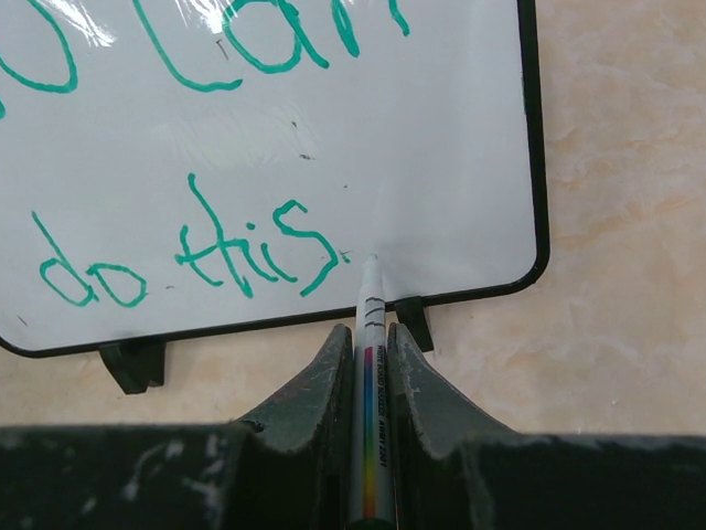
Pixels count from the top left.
10 in: is the marker at (372, 301) farther than that from the camera? Answer yes or no. no
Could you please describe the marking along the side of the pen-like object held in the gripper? It has a rainbow-coloured stripe running along its length, with dark printed text beside it.
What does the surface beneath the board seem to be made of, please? Polished stone or tile
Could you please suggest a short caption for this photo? Gripper holding a pen over a whiteboard
